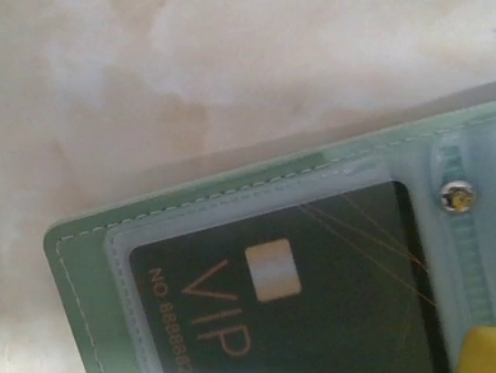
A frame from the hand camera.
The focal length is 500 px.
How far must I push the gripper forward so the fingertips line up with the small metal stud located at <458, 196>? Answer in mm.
about 16 millimeters
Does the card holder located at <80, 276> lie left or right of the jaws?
left
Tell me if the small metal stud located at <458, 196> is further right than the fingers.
yep
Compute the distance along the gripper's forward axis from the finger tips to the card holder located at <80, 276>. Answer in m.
about 0.012 meters
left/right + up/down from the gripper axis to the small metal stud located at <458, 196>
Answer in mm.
right: 48 millimeters, up: 24 millimeters
